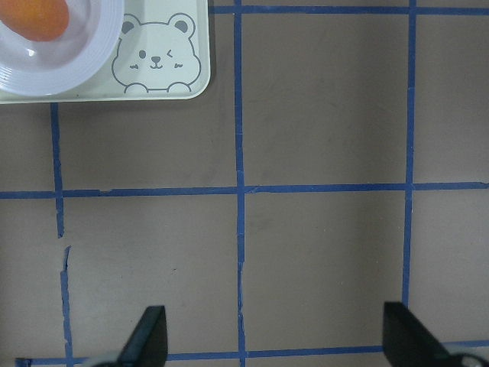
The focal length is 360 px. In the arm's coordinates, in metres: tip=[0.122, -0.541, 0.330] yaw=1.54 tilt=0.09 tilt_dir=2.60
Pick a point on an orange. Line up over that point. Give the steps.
Orange: pixel (38, 19)
Going straight down, the gripper lands at: (244, 217)
Error right in the picture: about -0.232 m
Error up in the picture: about 0.242 m
Picture right, in the arm's axes = (cos(yaw), sin(yaw)) = (cos(1.54), sin(1.54)) = (0.031, 1.000)
Picture up, in the arm's axes = (-sin(yaw), cos(yaw)) = (-1.000, 0.031)
Move = error right * picture right + error up * picture up = -0.232 * (0.031, 1.000) + 0.242 * (-1.000, 0.031) = (-0.249, -0.224) m
Goal = tip + move = (0.122, -0.541) + (-0.249, -0.224) = (-0.127, -0.765) m
Length of the move = sqrt((-0.249)^2 + (-0.224)^2) = 0.335 m
Already lined up (within 0.02 m)? 0.335 >= 0.02, so no
